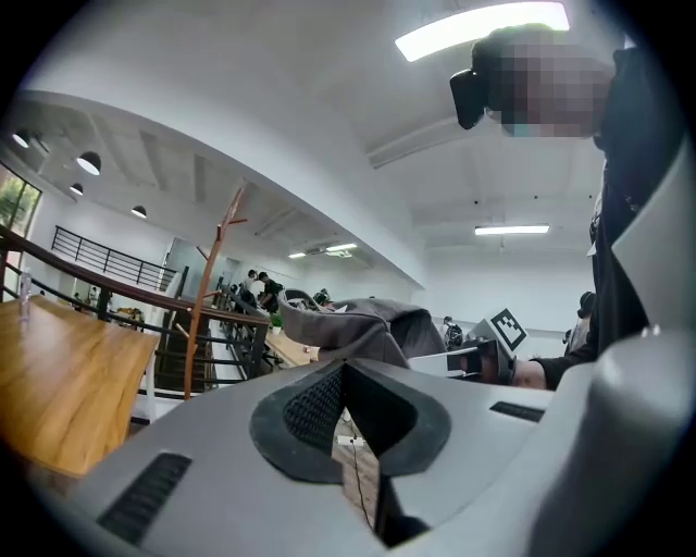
Quick one: depth of the spot at pixel (424,174) in meters? Answer: 2.2 m
How much depth separates the spot at pixel (492,226) from the spot at pixel (469,239) in meters? Answer: 1.2 m
Taking depth into account, what's the distance between the spot at pixel (469,239) and the spot at pixel (362,169) in meters? Answer: 2.9 m
How far is it from the spot at pixel (492,226) over to the spot at pixel (364,267) in meters? Answer: 3.7 m
Is the spot at pixel (362,169) nearer to the camera than the spot at pixel (364,267), or the other way round? Answer: the spot at pixel (362,169)
